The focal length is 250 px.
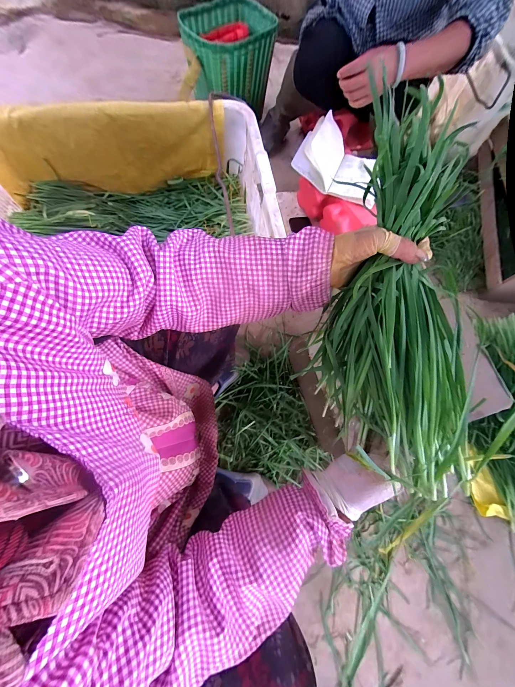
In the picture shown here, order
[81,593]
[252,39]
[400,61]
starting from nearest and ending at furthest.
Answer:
[81,593]
[400,61]
[252,39]

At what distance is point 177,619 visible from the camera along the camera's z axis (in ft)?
0.83

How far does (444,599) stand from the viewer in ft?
2.07

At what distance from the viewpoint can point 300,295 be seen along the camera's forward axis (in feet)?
1.05

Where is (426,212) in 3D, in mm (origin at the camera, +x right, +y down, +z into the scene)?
(187, -145, 276)

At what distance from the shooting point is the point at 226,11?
885 millimetres

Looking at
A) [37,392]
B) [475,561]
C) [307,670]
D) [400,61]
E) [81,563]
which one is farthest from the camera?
[475,561]

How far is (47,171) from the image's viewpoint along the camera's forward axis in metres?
0.64

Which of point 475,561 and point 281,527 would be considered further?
point 475,561

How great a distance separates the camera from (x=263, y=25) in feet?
2.95

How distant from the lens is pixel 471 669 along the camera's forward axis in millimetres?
596

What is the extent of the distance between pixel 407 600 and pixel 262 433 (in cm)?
54.8

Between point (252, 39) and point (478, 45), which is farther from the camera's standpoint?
point (252, 39)

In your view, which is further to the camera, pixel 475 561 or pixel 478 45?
pixel 475 561

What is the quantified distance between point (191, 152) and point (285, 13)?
1.63 metres

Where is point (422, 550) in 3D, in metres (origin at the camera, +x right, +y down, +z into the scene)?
(0.440, 0.552, 0.664)

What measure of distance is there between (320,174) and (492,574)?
120.0 cm

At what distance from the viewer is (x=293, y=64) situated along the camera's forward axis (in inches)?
30.05

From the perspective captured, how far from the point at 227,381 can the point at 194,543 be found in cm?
40.7

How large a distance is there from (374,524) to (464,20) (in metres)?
1.24

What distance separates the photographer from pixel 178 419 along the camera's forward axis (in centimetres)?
37.3

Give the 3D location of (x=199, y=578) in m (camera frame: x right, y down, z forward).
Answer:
(-0.067, 0.273, 0.289)

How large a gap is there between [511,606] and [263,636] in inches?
31.95
